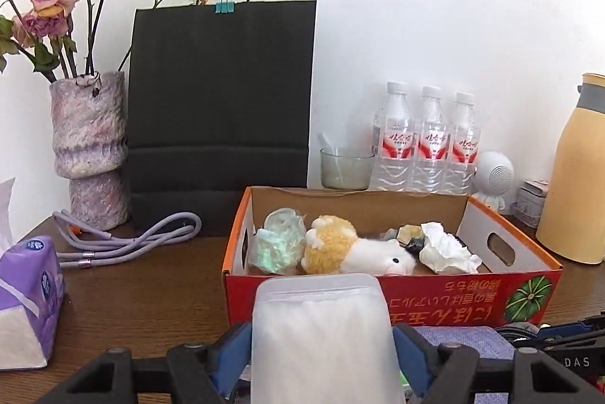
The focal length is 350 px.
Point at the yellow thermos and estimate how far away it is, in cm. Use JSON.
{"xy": [583, 172], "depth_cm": 43.0}
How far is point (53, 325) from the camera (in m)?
0.249
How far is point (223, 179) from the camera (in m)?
0.453
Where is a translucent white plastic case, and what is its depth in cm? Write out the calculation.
Location: (320, 359)
Edges: (251, 354), (396, 354)
Apparent span = 396 - 251 = 145 px
Actual span ≈ 5.5 cm
Distance from the camera = focal length * actual span / apparent span = 350 * 5.5 / 145 = 13.3 cm
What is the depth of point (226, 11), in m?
0.369
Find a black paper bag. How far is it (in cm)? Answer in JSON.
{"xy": [222, 100], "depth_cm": 41.2}
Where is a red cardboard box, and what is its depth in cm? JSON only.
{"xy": [443, 303], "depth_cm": 29.0}
